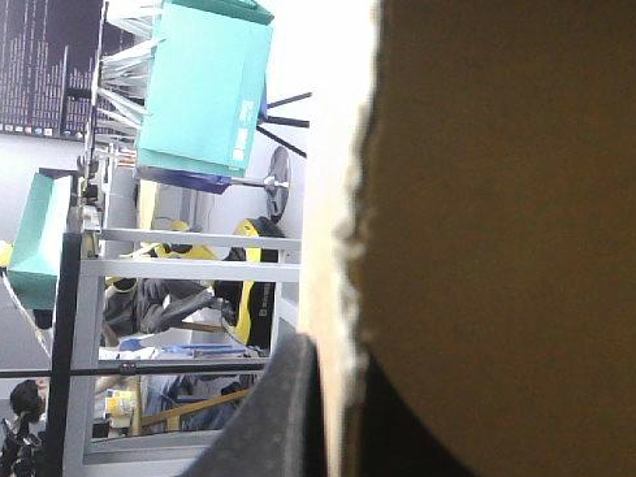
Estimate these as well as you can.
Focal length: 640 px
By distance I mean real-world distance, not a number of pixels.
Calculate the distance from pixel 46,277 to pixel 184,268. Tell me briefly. Approximately 54 centimeters.
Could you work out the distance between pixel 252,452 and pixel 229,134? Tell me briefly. Somewhere around 216 centimeters.
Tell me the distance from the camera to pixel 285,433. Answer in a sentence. I'd say 8 centimeters.
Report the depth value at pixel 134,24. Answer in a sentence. Its depth is about 228 centimeters.
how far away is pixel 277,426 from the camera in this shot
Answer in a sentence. I'd say 8 centimeters.
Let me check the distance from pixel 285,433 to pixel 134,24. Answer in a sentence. That's roughly 242 centimeters.
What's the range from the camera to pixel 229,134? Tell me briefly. Somewhere near 218 centimeters.
